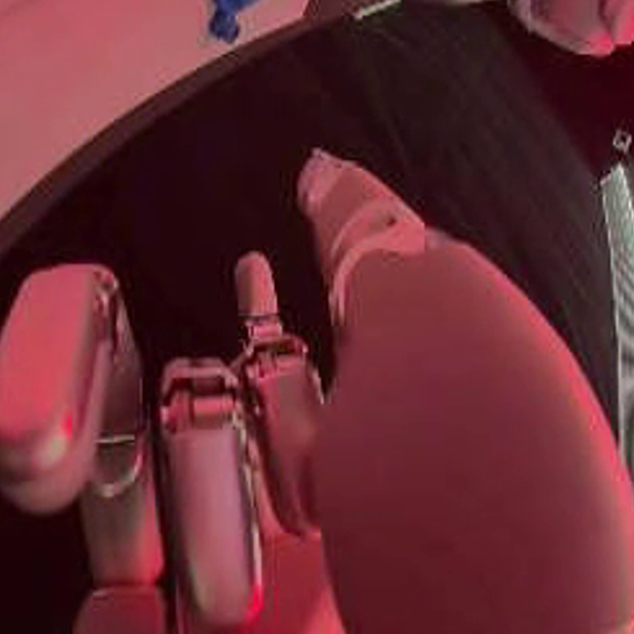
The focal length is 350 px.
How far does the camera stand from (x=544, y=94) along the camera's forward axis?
6.748ft

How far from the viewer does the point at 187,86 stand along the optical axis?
0.967ft

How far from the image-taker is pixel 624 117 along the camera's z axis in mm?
1832

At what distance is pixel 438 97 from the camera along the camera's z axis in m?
1.231

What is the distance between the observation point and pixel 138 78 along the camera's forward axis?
0.225 m

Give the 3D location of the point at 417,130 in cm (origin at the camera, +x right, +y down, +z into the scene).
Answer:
(32.9, -50.2, 108.3)

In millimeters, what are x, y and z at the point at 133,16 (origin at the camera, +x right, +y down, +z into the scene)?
(-119, -150, 176)

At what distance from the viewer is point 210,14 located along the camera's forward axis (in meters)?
0.240

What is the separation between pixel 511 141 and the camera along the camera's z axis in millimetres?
1466

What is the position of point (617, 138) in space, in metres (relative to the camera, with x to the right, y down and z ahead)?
(2.245, -1.119, 1.921)

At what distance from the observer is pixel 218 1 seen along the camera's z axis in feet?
0.730

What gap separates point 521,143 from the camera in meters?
1.517
